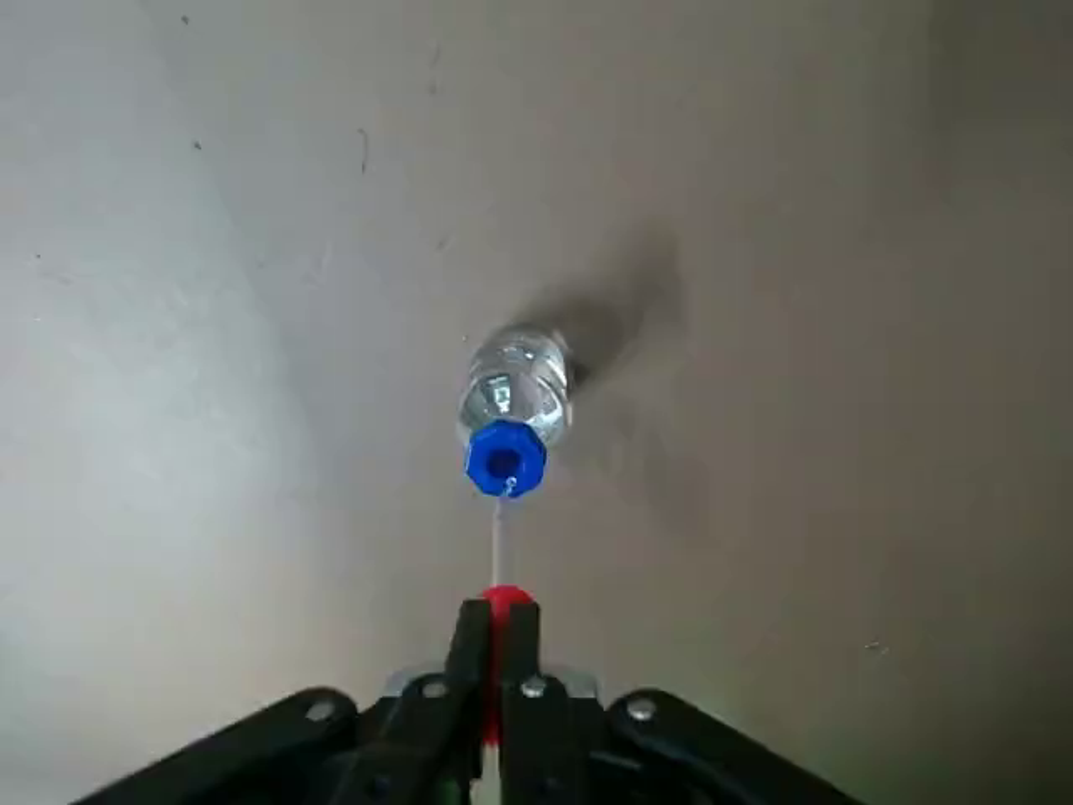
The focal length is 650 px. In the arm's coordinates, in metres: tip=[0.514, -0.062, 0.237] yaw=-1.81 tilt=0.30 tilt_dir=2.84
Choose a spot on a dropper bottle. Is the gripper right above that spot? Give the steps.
Dropper bottle: at (515, 393)
Going straight down, the gripper lands at: (530, 355)
Offset right in the image ≈ -0.006 m
Offset up in the image ≈ -0.008 m
Image right, in the arm's axes = (cos(yaw), sin(yaw)) = (cos(-1.81), sin(-1.81)) = (-0.237, -0.972)
Image up, in the arm's axes = (-sin(yaw), cos(yaw)) = (0.972, -0.237)
Move = offset right × image right + offset up × image up = -0.006 × (-0.237, -0.972) + (-0.008) × (0.972, -0.237) = (-0.006, 0.008) m
Target = tip + move = (0.514, -0.062) + (-0.006, 0.008) = (0.508, -0.054) m
Length of the move = √((-0.006)² + 0.008²) = 0.010 m
Lined up (within 0.02 m)? 0.010 < 0.02, so yes
